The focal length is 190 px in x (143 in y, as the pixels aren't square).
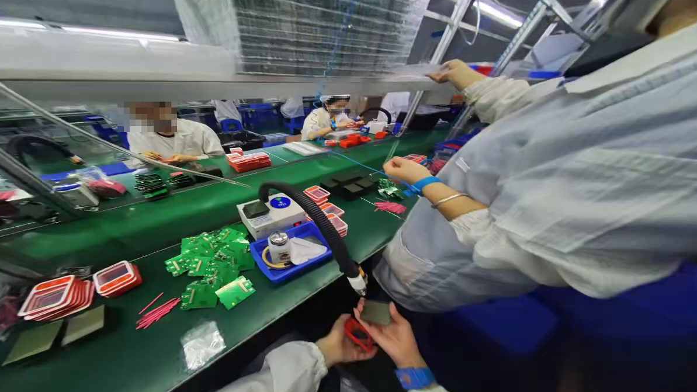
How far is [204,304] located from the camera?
0.323m

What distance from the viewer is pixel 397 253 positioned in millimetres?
554

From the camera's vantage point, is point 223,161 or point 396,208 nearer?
point 396,208

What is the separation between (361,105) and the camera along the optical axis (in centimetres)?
414.3

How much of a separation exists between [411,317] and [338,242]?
2.547 ft

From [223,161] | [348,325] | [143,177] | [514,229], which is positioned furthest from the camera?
[223,161]

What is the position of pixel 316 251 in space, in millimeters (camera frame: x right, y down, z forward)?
(-90, 206, 515)

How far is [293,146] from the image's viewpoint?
1.233 m

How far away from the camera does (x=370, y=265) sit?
2.439 feet

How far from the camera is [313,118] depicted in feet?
4.675

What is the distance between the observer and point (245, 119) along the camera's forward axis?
383.0 centimetres

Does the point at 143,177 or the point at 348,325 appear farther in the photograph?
the point at 143,177

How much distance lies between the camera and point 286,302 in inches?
15.15

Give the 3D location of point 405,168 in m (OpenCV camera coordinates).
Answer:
(0.108, -0.073, 0.420)

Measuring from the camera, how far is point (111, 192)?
530 mm

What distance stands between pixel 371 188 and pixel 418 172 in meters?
0.381

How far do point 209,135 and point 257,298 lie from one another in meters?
1.122

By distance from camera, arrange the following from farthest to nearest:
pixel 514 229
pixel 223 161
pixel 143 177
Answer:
pixel 223 161 → pixel 143 177 → pixel 514 229

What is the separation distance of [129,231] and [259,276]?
1.941ft

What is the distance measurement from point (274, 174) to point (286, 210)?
1331 millimetres

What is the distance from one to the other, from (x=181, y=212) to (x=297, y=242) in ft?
1.673

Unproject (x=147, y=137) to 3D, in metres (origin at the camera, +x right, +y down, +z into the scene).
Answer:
(-1.032, -0.412, 0.749)
